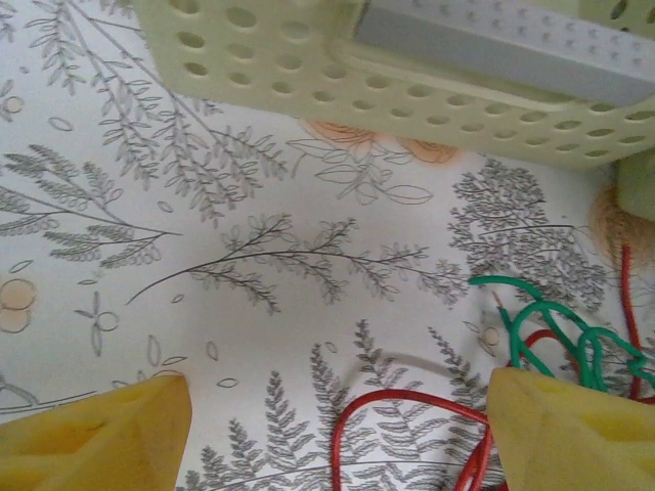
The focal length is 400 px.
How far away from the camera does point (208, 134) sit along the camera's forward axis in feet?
0.503

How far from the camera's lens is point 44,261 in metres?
0.133

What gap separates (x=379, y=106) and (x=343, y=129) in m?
0.025

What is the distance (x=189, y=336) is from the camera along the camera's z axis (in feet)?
0.456

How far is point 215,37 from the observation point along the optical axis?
0.114m

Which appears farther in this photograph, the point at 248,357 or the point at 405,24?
the point at 248,357

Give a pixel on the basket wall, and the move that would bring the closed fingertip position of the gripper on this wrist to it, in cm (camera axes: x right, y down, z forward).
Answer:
(306,61), offset (-0.9, -9.0, 2.7)

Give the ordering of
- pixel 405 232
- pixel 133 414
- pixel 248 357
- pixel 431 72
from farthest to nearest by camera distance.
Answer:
1. pixel 405 232
2. pixel 248 357
3. pixel 431 72
4. pixel 133 414

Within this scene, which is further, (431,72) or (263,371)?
(263,371)

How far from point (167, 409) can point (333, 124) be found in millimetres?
124

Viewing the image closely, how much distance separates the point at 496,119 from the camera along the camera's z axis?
0.144 metres

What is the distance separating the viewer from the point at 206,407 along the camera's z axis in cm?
13.6

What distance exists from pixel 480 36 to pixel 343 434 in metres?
0.131

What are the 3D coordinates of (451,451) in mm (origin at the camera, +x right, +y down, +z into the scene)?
(46, 79, 152)

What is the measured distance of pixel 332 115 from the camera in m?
0.155

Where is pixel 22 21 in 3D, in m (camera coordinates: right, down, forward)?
(-0.114, -0.082, 0.146)

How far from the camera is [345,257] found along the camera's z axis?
15.6 cm

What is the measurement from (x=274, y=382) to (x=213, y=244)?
0.054 metres
